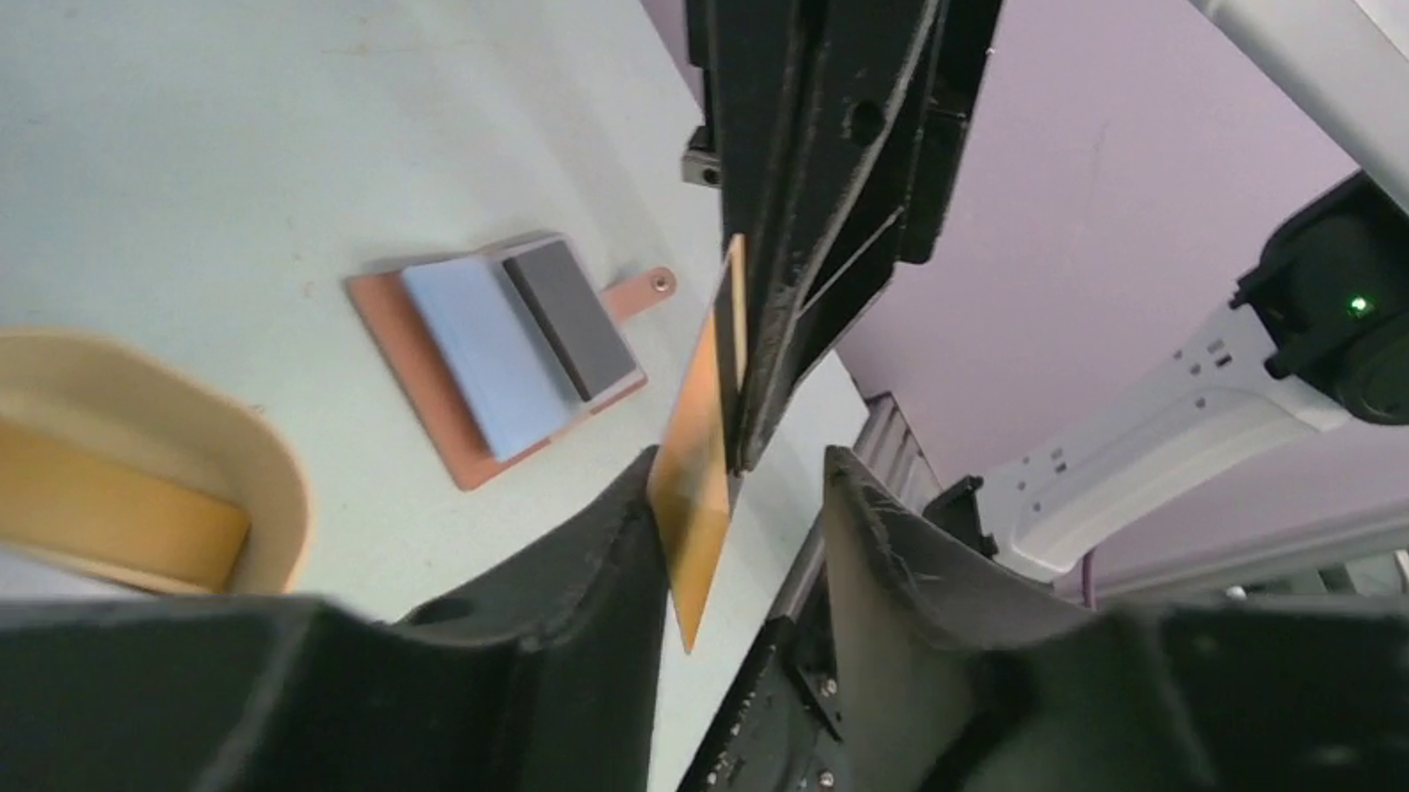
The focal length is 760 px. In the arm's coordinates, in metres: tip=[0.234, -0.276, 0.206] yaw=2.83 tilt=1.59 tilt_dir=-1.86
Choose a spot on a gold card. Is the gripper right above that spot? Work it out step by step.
Gold card: at (692, 482)
Where the gripper would land: (715, 474)
Error right in the picture ~ -0.009 m
Error up in the picture ~ -0.007 m
Picture right, in the arm's axes = (cos(yaw), sin(yaw)) = (cos(2.83), sin(2.83)) = (-0.952, 0.307)
Picture up, in the arm's axes = (-sin(yaw), cos(yaw)) = (-0.307, -0.952)
Move = error right * picture right + error up * picture up = -0.009 * (-0.952, 0.307) + (-0.007) * (-0.307, -0.952) = (0.011, 0.004) m
Goal = tip + move = (0.234, -0.276) + (0.011, 0.004) = (0.245, -0.272) m
Distance to move = sqrt(0.011**2 + 0.004**2) = 0.012 m
Lined up (within 0.02 m)? 0.012 < 0.02, so yes
